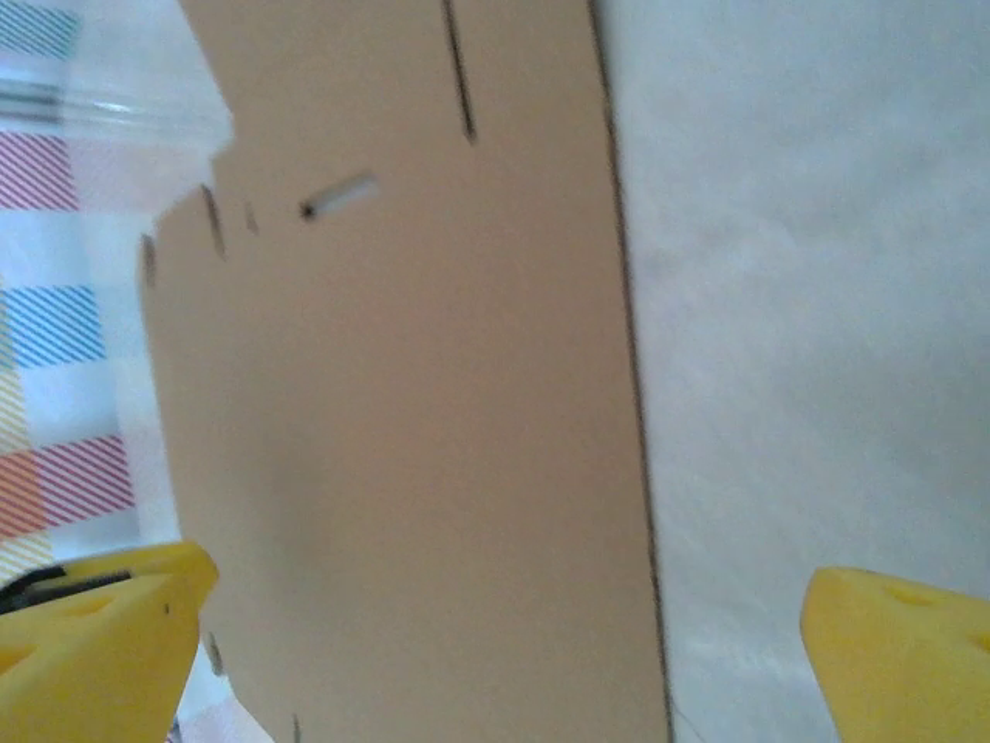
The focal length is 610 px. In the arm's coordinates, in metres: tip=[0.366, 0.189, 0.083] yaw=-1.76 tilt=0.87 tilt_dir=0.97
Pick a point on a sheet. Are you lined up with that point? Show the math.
Sheet: at (418, 432)
Going straight down, the gripper lands at: (719, 493)
Error right in the image: about -0.118 m
Error up in the image: about -0.006 m (measured in the arm's xy plane; from this camera angle, the point appears above the landing spot)
Image right, in the arm's axes = (cos(yaw), sin(yaw)) = (cos(-1.76), sin(-1.76)) = (-0.188, -0.982)
Image up, in the arm's axes = (-sin(yaw), cos(yaw)) = (0.982, -0.188)
Move = error right * image right + error up * image up = -0.118 * (-0.188, -0.982) + (-0.006) * (0.982, -0.188) = (0.016, 0.117) m
Target = tip + move = (0.366, 0.189) + (0.016, 0.117) = (0.382, 0.306) m
Distance to move = sqrt(0.016^2 + 0.117^2) = 0.118 m
Lined up (within 0.02 m)? 0.118 >= 0.02, so no
